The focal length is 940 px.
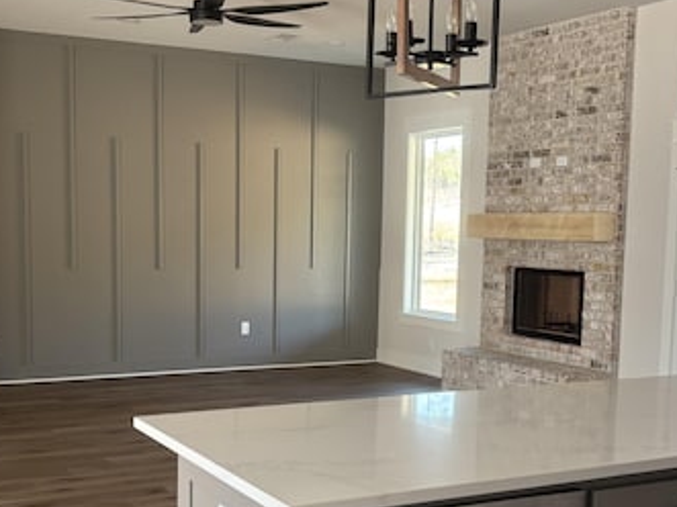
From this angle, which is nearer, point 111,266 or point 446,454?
point 446,454

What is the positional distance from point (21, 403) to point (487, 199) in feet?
14.1

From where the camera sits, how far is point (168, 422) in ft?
7.96

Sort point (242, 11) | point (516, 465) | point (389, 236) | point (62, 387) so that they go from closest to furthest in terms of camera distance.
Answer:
point (516, 465)
point (242, 11)
point (62, 387)
point (389, 236)

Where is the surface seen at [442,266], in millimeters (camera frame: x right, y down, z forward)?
(1021, 138, 9256)

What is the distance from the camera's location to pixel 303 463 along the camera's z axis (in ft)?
6.68

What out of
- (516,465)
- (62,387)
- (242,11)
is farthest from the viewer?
(62,387)

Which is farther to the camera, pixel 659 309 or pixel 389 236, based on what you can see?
pixel 389 236

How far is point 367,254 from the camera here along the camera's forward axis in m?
9.97

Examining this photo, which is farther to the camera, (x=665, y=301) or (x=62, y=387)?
(x=62, y=387)

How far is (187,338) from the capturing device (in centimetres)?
906

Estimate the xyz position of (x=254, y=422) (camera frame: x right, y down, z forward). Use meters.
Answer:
(-0.22, 0.45, 2.46)

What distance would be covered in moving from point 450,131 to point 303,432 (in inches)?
276

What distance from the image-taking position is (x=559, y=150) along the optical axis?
7593 millimetres

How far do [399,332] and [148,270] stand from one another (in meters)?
2.68

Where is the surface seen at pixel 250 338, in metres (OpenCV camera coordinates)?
(-0.88, 0.85, 9.37)

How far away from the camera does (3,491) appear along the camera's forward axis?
195 inches

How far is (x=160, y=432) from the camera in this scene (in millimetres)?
2317

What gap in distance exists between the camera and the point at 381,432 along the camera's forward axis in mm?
2384

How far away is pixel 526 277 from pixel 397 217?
2.10 m

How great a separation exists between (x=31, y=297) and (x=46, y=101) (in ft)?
5.68

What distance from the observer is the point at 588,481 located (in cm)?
212

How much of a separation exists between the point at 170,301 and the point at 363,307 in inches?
83.5
